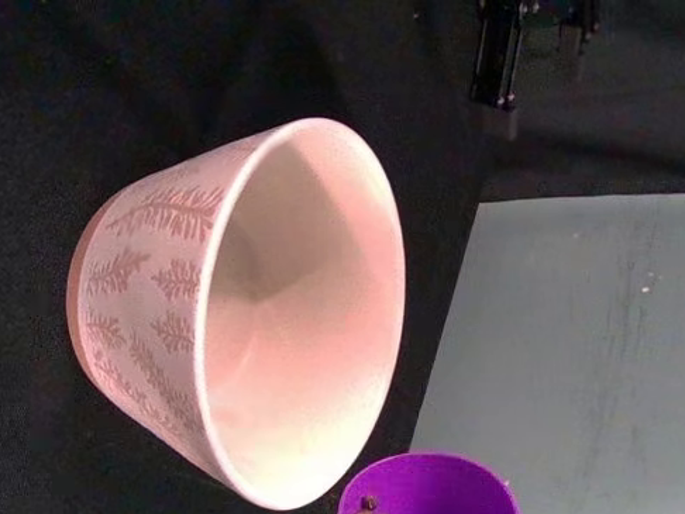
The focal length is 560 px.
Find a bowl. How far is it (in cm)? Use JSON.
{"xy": [395, 283], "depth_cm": 25.1}
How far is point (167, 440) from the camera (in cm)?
17.8
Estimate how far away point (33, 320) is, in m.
0.17
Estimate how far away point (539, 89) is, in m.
0.82
